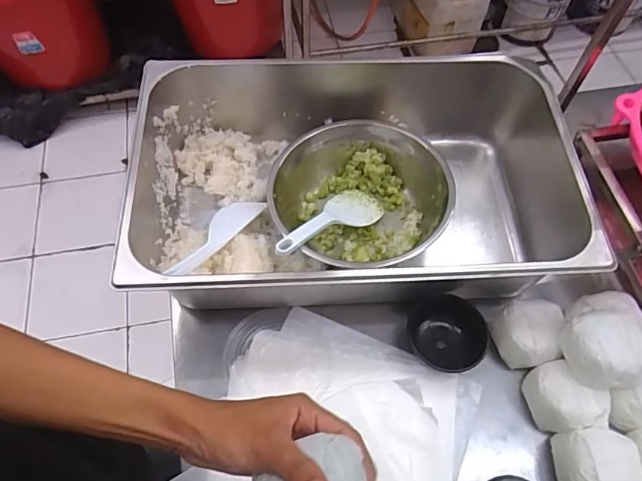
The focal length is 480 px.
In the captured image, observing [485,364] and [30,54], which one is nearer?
[485,364]

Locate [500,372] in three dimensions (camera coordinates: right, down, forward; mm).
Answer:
(219, 161, 591)

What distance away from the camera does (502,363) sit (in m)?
0.594

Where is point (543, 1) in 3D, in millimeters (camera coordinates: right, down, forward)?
(868, -929, 1888)

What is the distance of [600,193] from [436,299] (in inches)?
14.20

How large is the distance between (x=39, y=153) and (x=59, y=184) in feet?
0.510

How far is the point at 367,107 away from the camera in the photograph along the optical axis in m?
0.708

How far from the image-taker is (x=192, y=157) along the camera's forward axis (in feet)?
2.310

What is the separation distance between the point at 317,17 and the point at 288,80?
1.488 metres

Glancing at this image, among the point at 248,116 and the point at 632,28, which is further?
the point at 632,28

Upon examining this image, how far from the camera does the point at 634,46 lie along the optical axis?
2198 millimetres

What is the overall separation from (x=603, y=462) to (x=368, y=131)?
1.560ft

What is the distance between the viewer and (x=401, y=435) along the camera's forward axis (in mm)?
539

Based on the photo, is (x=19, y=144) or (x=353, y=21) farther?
(x=353, y=21)

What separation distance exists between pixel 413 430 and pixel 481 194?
1.171 ft

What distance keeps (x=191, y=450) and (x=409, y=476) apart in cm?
27.3

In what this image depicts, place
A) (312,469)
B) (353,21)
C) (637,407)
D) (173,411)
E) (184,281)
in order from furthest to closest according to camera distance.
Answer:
(353,21) → (637,407) → (184,281) → (173,411) → (312,469)

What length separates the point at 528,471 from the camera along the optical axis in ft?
1.773

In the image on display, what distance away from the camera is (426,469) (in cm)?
52.4

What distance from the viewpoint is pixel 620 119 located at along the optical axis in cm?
69.7

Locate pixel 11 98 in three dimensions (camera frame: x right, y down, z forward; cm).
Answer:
(-110.1, -50.3, 172.4)

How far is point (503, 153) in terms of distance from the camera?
743mm

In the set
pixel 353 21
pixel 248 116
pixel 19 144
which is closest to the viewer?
pixel 248 116
